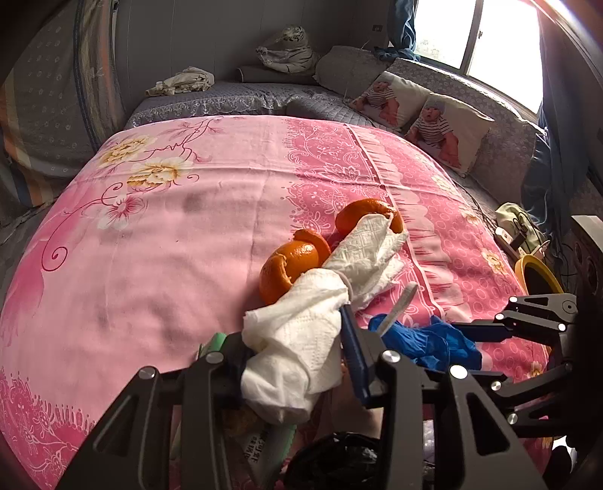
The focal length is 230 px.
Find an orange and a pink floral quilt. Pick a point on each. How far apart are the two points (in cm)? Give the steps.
Orange: at (304, 254), depth ≈ 16.9 cm
Pink floral quilt: at (147, 257), depth ≈ 17.4 cm
Offset in the image plane ≈ 14.0 cm
Depth offset = 17.4 - 16.9 = 0.5 cm
Distance = sqrt(offset in the image plane^2 + depth offset^2) = sqrt(14.0^2 + 0.5^2) = 14.0 cm
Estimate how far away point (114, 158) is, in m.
0.272
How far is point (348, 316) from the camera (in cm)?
10.6
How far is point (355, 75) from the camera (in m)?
1.354
